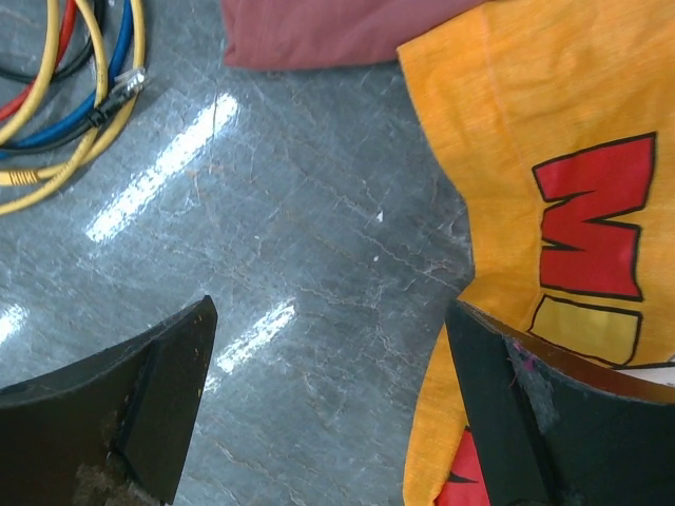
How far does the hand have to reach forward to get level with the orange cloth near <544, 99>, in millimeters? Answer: The orange cloth near <544, 99>: 118mm.
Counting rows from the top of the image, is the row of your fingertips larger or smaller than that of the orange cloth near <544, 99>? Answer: The row number is larger for the fingertips.
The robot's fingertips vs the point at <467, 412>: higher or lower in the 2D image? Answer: In the 2D image, the robot's fingertips appear higher than the point at <467, 412>.
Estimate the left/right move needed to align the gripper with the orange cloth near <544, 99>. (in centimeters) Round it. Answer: Roughly 11cm right for the orange cloth near <544, 99>.
